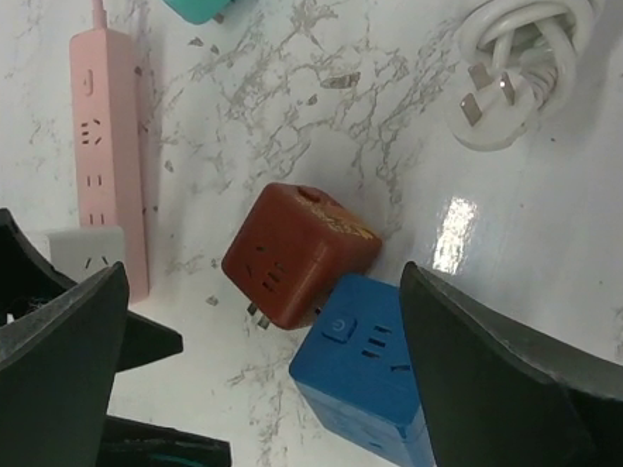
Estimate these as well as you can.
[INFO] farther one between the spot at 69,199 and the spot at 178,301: The spot at 69,199.
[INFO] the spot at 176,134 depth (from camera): 393 millimeters.
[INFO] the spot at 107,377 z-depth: 129 millimeters.
